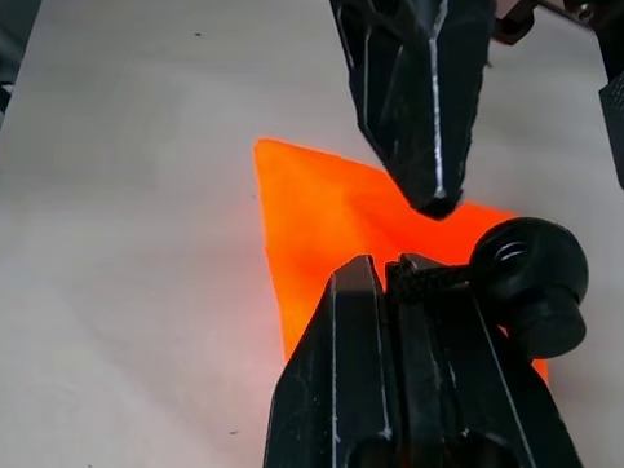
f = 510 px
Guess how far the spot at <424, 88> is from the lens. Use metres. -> 0.066
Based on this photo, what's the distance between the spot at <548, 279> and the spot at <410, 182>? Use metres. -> 0.024
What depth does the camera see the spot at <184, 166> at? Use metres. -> 0.233
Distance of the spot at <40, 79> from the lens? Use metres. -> 0.238
